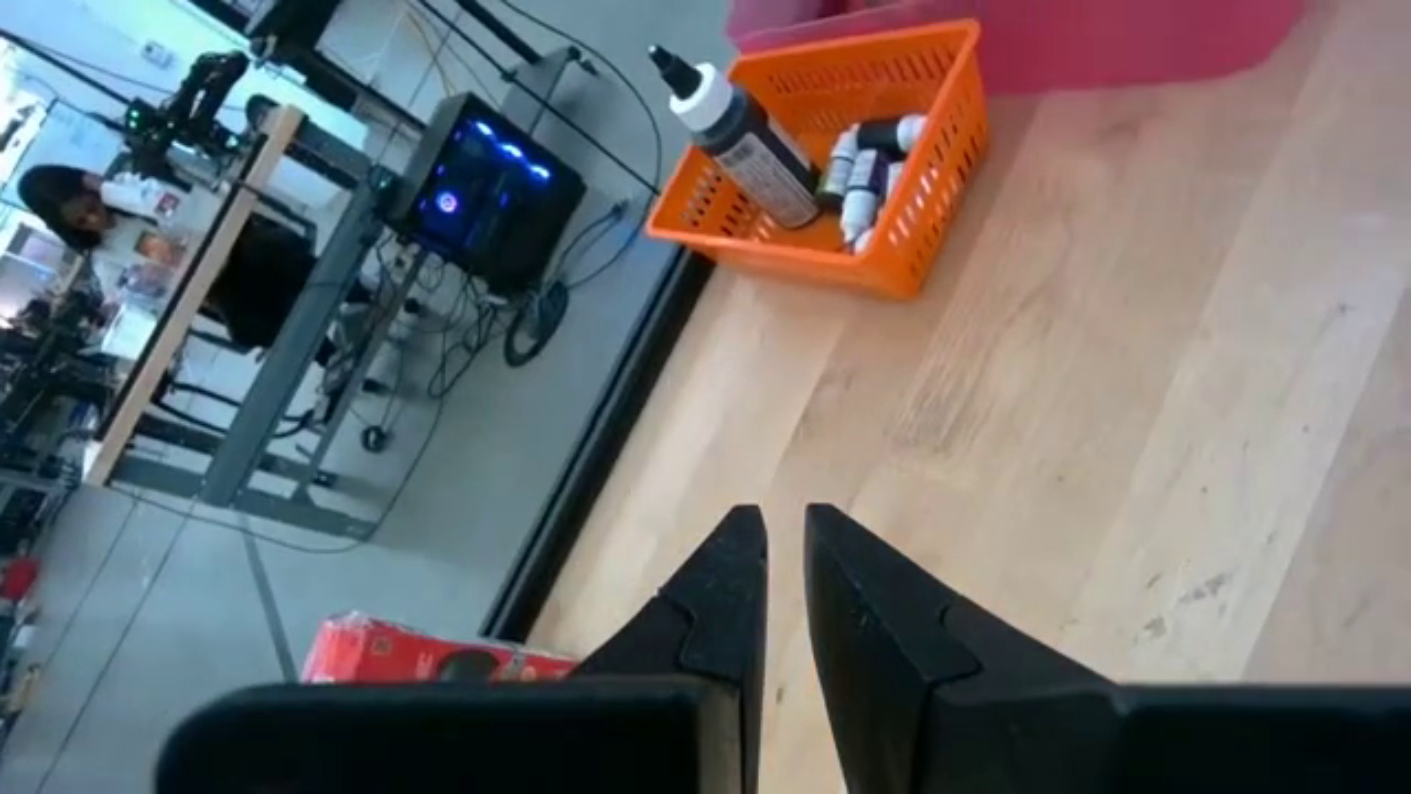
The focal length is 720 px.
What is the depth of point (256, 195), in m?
2.151
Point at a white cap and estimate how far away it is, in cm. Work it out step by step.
Position in the image: (702, 106)
Opposite edges: (681, 118), (722, 78)
Span in the image = sqrt((722 - 681)^2 + (118 - 78)^2) = 57 px
True span: about 2.6 cm
Depth = focal length * true span / span in the image = 720 * 2.6 / 57 = 32.8 cm
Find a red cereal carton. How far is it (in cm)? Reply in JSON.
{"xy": [369, 651], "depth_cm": 28.7}
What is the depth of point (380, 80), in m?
2.821
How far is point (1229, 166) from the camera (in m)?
0.251
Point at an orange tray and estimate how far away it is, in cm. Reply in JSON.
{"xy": [834, 84], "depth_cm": 35.0}
